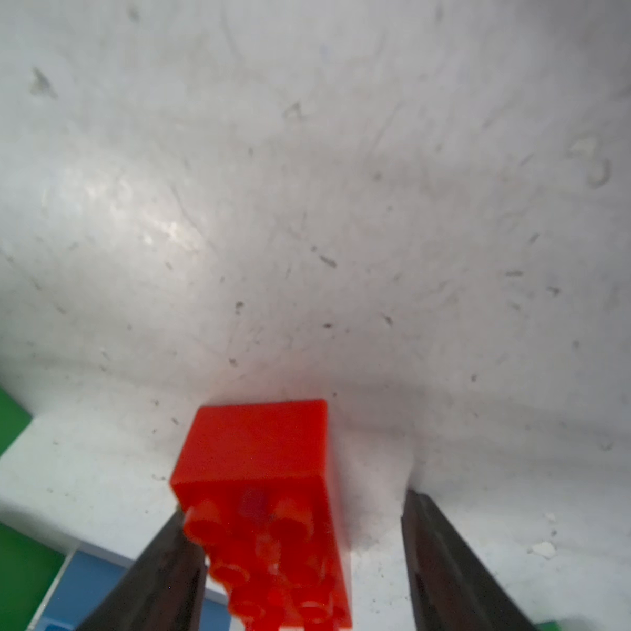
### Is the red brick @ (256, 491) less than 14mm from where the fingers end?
No

